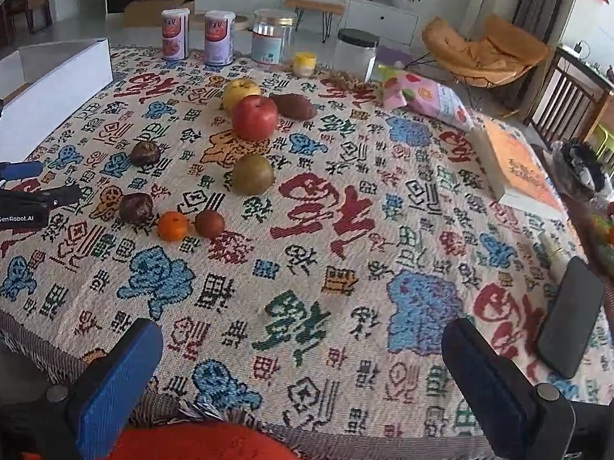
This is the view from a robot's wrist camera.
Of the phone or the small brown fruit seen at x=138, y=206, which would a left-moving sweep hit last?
the small brown fruit
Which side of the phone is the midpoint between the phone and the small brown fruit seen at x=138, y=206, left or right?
left
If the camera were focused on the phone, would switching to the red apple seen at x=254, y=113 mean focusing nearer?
no
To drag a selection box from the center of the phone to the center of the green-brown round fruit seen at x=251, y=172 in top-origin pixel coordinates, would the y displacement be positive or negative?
negative
